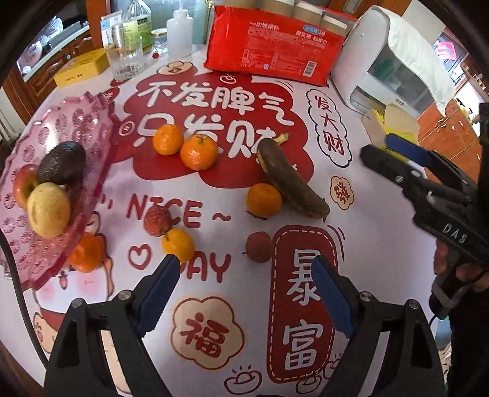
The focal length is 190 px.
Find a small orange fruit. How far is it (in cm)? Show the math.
Location: (178, 245)
Endpoints: (163, 234), (194, 254)
Apparent span = √((194 − 163)² + (254 − 234)²) = 37 px
Physical span ≈ 3.5 cm
Distance = focal length × physical span / apparent span = 190 × 3.5 / 37 = 18.0 cm
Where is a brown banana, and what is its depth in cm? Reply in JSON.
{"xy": [290, 180], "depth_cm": 20.6}
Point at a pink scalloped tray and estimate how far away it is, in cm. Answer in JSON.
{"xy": [97, 128], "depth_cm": 17.8}
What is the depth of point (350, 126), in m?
0.332
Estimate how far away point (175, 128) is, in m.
0.207
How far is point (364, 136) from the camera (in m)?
0.332
